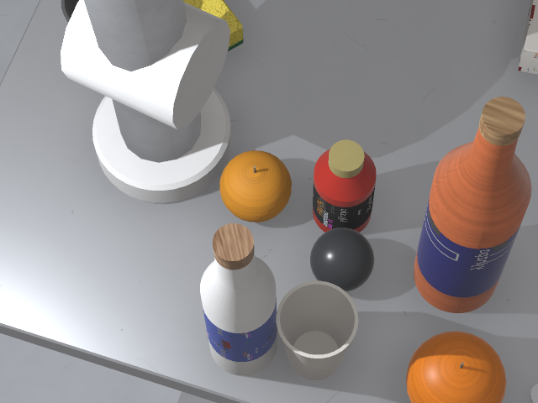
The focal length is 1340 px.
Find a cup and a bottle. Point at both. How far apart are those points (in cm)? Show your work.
Cup: at (316, 327), depth ~ 117.4 cm
Bottle: at (239, 304), depth ~ 102.5 cm
Offset in the image plane ~ 7.2 cm
Depth offset = 117.4 - 102.5 = 14.9 cm
Distance = sqrt(offset in the image plane**2 + depth offset**2) = sqrt(7.2**2 + 14.9**2) = 16.5 cm
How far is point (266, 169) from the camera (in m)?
1.185
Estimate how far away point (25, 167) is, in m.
1.255
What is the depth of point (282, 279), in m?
1.205
